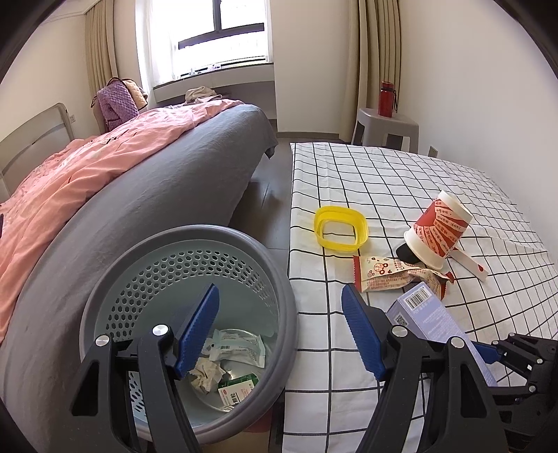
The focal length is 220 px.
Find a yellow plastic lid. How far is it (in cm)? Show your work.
Location: (347, 216)
Endpoints: (314, 225), (368, 232)
Apparent size = √((368 − 314)² + (232 − 225)²) = 54 px
Physical size ≈ 7.3 cm
Depth = focal length × physical size ÷ apparent size = 220 × 7.3 ÷ 54 = 29.7 cm
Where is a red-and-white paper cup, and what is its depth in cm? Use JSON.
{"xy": [432, 236], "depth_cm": 20.1}
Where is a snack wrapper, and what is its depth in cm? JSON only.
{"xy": [375, 273], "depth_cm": 21.6}
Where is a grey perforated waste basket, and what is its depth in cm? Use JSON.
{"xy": [169, 269], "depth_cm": 29.8}
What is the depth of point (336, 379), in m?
0.148
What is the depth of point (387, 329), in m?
0.074
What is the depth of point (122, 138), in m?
0.465
